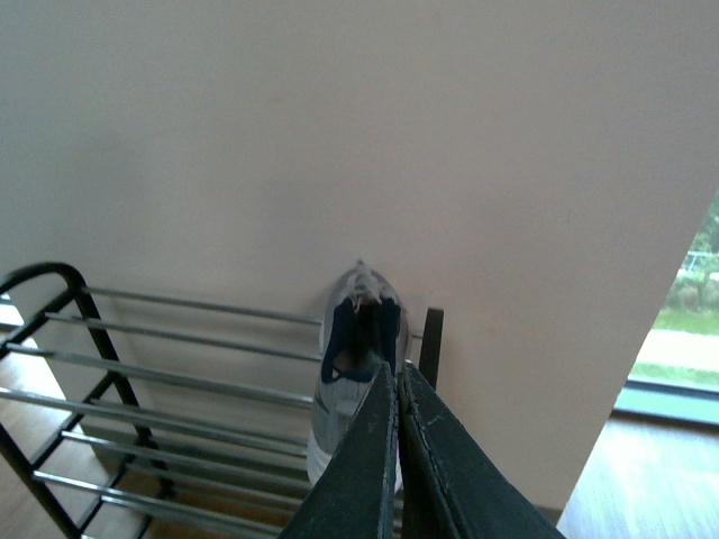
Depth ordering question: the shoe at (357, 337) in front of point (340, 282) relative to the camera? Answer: Yes.
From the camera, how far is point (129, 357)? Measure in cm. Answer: 73.6 centimetres.
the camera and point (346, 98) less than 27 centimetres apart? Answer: No.
